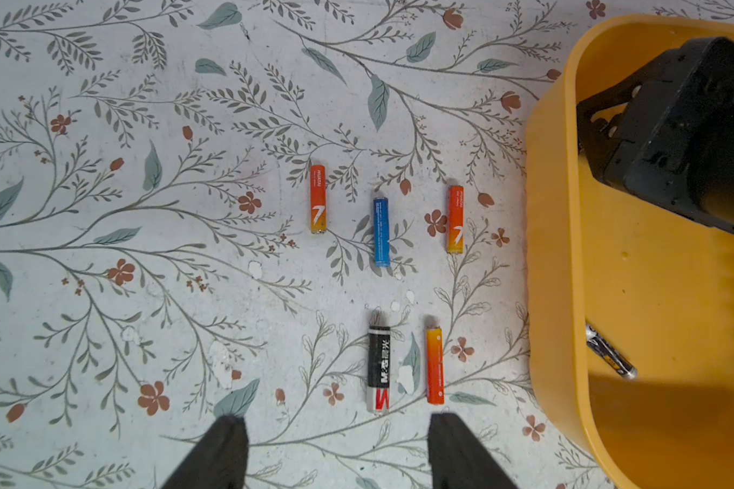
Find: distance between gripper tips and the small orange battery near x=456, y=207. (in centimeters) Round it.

17 cm

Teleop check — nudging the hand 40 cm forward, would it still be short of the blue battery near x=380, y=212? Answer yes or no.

No

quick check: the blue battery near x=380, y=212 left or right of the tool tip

Right

